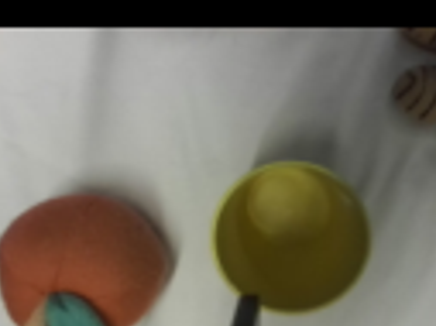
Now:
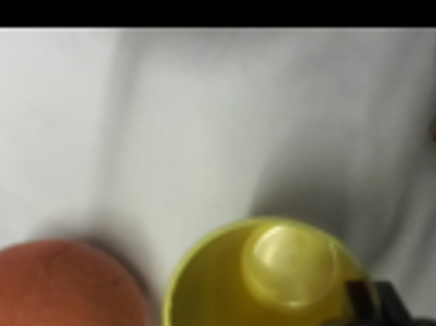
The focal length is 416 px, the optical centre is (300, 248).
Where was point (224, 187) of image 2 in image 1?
[224, 144]
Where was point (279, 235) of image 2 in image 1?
[274, 182]
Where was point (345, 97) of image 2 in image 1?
[323, 65]
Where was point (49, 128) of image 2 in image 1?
[67, 98]
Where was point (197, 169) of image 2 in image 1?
[200, 130]
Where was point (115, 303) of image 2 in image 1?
[141, 244]
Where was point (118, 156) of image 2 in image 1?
[130, 120]
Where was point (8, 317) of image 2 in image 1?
[59, 255]
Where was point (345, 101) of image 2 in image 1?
[323, 68]
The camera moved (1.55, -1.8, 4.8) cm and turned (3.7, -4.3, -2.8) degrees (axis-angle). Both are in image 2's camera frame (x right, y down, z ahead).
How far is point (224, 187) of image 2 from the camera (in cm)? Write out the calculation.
Same point in image 1: (224, 144)
Lens distortion: small
With the camera's turn undone = (224, 144) rotated by (-3.7, 4.3, 2.8) degrees = (261, 170)
Parallax in x = 261 − 224 = 37 px
Pixels from centre = 261 − 300 = -39 px
Depth = (focal length × move right − pixels from centre × move ahead) / parallax = (416 × 1.55 − (-39) × 4.8) / 37 = (644.8 − (-187.2)) / 37 = 832 / 37 = 22.5 cm
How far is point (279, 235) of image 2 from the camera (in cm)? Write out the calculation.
Same point in image 1: (274, 182)
Lens distortion: small
With the camera's turn undone = (274, 182) rotated by (-3.7, 4.3, 2.8) degrees = (308, 209)
Parallax in x = 308 − 279 = 29 px
Pixels from centre = 308 − 300 = 8 px
Depth = (focal length × move right − pixels from centre × move ahead) / parallax = (416 × 1.55 − 8 × 4.8) / 29 = (644.8 − 38.4) / 29 = 606.4 / 29 = 20.9 cm
